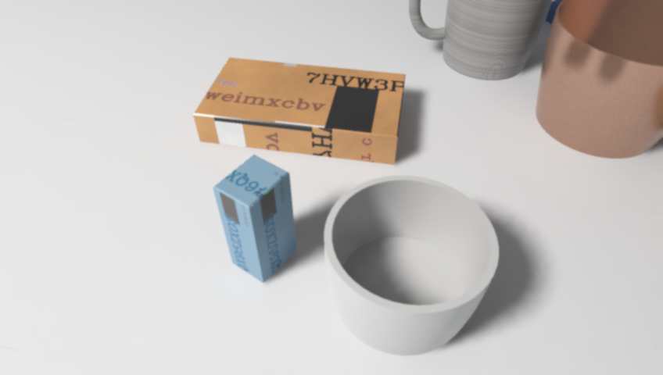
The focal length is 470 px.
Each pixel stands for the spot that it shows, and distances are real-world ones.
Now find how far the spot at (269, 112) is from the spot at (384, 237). 124 mm.
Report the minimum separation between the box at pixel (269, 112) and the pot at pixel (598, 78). 99 mm.
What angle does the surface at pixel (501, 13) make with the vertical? 1°.
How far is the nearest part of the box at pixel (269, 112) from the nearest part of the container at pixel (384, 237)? 62 mm.
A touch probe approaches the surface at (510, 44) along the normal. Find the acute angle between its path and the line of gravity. 87°.
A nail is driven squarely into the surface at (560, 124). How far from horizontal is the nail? 10°.
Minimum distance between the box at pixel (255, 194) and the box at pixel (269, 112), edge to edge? 73 mm.
